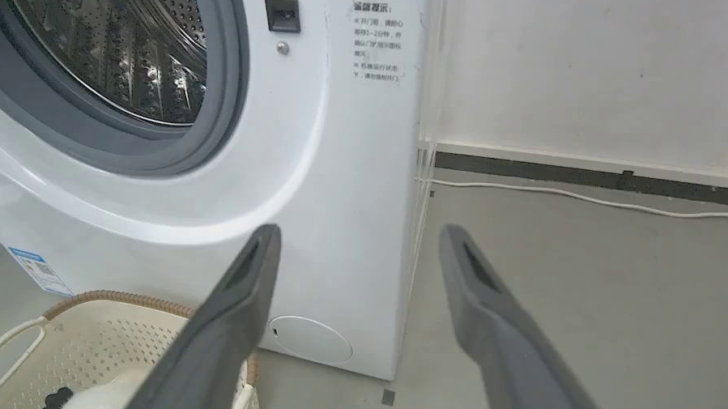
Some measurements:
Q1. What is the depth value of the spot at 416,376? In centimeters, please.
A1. roughly 57.2 centimeters

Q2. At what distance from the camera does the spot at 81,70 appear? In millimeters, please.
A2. roughly 492 millimeters

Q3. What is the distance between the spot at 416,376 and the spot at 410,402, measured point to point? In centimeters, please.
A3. roughly 4.1 centimeters

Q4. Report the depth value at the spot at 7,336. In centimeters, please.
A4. roughly 43.1 centimeters

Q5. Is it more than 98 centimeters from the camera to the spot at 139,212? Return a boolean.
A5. false

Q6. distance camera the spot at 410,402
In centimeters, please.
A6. roughly 54.4 centimeters

